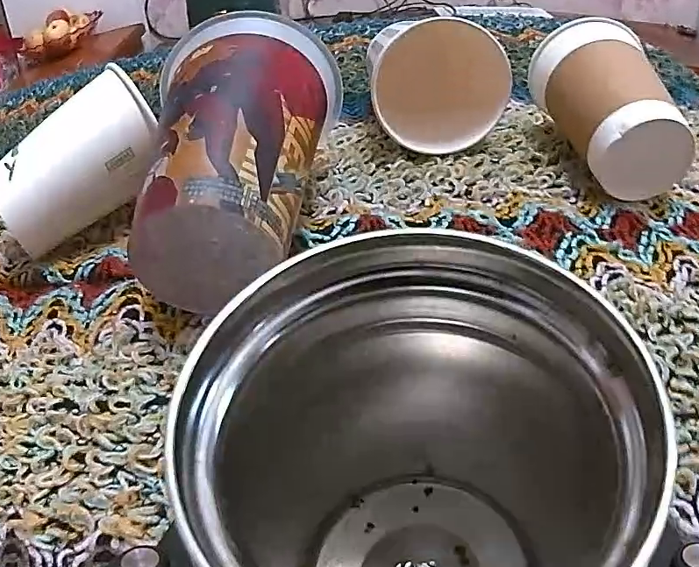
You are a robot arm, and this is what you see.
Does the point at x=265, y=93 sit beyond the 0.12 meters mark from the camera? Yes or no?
yes
